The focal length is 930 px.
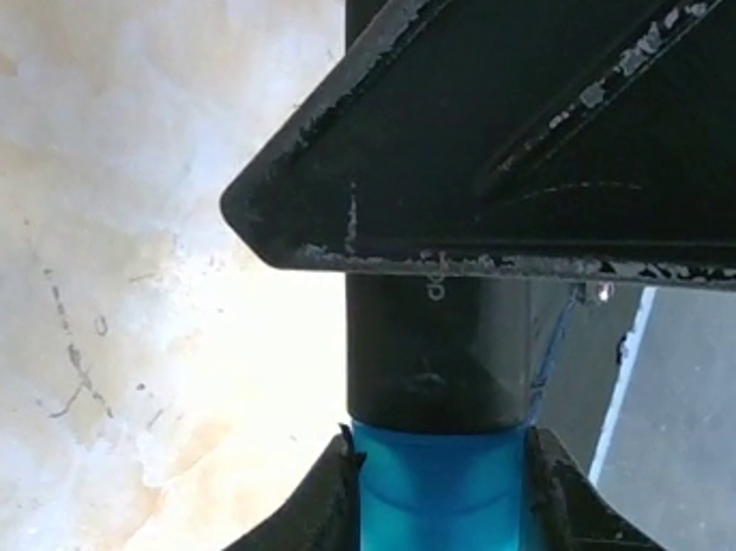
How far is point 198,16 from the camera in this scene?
0.639ft

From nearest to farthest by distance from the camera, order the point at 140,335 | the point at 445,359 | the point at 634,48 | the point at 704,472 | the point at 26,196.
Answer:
the point at 634,48 → the point at 445,359 → the point at 26,196 → the point at 140,335 → the point at 704,472

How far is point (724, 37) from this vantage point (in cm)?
10.0

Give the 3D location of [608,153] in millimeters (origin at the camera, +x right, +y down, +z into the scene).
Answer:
(28, -14, 107)

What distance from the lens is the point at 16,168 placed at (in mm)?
168

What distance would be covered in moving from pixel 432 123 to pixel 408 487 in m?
0.054

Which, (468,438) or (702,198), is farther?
(468,438)

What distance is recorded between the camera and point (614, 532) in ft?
0.315

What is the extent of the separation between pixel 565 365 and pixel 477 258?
0.704 ft

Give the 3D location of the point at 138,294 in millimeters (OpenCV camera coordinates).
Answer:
(-45, 4, 189)

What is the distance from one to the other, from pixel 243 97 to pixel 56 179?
1.90 inches

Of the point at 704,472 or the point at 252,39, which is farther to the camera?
the point at 704,472

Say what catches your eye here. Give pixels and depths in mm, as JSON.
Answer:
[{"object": "blue cap", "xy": [440, 515], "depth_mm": 135}]

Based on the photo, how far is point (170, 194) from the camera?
19.3cm

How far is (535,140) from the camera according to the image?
0.358ft

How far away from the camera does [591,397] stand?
33.8 centimetres

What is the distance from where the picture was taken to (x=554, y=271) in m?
0.113

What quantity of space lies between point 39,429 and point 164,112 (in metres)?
0.066
